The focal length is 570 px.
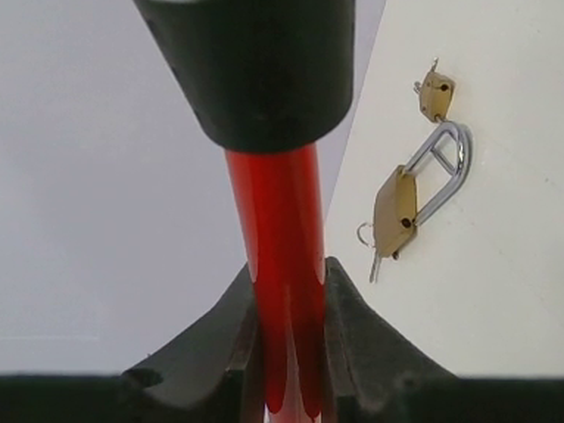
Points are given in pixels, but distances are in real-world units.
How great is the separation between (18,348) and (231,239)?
286 millimetres

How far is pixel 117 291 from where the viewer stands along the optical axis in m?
0.672

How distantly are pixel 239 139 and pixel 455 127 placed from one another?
307mm

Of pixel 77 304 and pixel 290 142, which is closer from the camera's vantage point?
pixel 290 142

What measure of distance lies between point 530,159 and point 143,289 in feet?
1.645

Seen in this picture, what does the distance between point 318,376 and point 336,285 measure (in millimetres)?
21

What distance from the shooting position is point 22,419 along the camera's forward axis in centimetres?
3.4

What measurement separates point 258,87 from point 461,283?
29.4 cm

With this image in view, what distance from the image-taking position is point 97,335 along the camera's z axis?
2.276 ft

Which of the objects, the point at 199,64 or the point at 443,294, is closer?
the point at 199,64

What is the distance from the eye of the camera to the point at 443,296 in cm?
34.7

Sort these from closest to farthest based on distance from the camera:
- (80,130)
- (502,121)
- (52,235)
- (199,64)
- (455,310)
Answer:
(199,64), (502,121), (455,310), (80,130), (52,235)

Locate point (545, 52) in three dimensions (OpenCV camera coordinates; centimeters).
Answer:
(13.3, -8.0, 27.9)

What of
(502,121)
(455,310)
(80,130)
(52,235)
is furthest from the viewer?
(52,235)

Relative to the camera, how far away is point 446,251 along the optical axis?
352 millimetres

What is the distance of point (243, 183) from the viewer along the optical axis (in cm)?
7.5

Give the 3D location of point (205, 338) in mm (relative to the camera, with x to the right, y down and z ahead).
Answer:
(-12, 20, 94)

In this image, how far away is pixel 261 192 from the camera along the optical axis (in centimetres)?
7.5

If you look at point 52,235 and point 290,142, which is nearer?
point 290,142

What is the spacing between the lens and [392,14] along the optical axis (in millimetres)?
538

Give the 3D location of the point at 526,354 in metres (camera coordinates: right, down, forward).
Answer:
(0.112, 0.065, 0.258)

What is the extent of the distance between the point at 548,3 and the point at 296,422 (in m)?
0.261

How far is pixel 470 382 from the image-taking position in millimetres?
35
